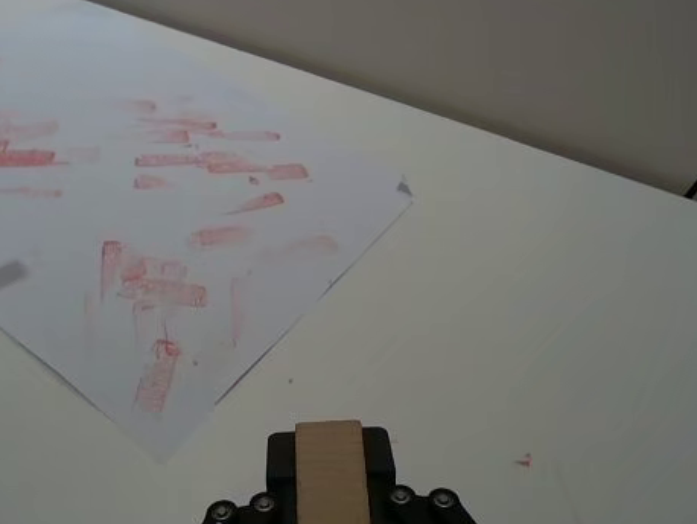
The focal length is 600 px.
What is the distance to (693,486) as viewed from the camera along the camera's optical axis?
0.258m

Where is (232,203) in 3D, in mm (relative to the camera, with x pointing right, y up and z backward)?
(-63, 32, -325)

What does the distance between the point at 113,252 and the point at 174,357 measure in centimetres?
6.9

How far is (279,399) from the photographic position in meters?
0.253

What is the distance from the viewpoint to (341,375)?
26.7 centimetres

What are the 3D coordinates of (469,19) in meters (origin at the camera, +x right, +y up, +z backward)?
(0.070, 0.141, -0.361)

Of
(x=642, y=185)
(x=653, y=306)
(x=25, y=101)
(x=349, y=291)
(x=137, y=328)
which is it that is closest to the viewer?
(x=137, y=328)

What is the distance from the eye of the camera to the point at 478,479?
244mm

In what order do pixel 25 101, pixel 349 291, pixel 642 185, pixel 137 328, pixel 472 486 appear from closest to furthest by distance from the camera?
pixel 472 486, pixel 137 328, pixel 349 291, pixel 25 101, pixel 642 185

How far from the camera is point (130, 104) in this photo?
1.198 ft

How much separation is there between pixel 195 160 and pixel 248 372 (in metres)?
0.142

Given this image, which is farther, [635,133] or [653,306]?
[635,133]

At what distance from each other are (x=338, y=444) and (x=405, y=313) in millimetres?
152

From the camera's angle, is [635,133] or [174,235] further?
[635,133]

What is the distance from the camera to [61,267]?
27.8cm

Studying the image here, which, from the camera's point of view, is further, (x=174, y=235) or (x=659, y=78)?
(x=659, y=78)

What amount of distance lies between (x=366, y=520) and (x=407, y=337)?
0.156m

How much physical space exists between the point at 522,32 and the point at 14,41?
0.321 m

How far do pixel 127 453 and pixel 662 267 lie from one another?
296 mm

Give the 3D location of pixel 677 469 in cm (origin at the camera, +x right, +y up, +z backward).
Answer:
(14.2, -9.0, -26.2)

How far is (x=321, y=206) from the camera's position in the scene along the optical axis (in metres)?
0.335

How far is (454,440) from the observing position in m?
0.253

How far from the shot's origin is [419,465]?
24.4 cm
